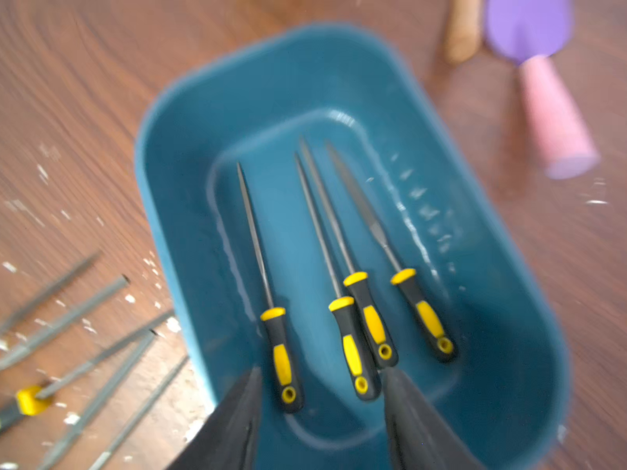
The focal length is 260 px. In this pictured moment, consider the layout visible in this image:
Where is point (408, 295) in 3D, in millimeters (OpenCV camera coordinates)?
(65, 39, 185)

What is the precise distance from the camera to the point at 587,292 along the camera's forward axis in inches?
7.89

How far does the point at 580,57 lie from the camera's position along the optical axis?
25.1 centimetres

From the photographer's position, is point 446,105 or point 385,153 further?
point 446,105

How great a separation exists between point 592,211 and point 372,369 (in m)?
0.212

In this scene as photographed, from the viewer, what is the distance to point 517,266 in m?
0.135

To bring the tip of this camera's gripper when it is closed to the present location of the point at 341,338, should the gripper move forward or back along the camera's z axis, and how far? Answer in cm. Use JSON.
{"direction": "forward", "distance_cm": 8.5}

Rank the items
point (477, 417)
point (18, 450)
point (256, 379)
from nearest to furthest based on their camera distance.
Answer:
point (256, 379)
point (477, 417)
point (18, 450)

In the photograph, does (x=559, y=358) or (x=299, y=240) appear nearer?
(x=559, y=358)

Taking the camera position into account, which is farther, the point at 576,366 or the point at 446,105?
the point at 446,105

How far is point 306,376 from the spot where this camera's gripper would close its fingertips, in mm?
97

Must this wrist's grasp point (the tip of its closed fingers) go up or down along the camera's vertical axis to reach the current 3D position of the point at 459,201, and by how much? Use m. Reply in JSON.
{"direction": "up", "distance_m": 0.069}

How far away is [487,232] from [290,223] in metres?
0.129

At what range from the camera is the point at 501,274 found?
14.4 cm

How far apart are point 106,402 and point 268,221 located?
0.544 feet

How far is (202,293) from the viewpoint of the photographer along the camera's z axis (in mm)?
149

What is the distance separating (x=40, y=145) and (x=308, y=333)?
283mm

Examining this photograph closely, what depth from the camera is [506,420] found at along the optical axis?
0.136 meters

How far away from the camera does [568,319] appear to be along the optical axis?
0.643 ft

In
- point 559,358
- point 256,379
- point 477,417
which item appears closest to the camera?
point 256,379

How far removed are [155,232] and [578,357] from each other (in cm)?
28.5

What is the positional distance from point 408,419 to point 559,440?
0.189 metres

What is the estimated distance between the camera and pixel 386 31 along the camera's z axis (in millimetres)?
260

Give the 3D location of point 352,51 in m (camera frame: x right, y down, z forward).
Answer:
(0.025, -0.111, 0.173)

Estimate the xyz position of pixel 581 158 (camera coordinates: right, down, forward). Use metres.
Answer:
(0.179, -0.048, 0.182)

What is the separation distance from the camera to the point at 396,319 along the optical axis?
0.625ft

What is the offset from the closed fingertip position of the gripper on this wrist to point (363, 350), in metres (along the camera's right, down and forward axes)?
(0.031, 0.020, 0.081)
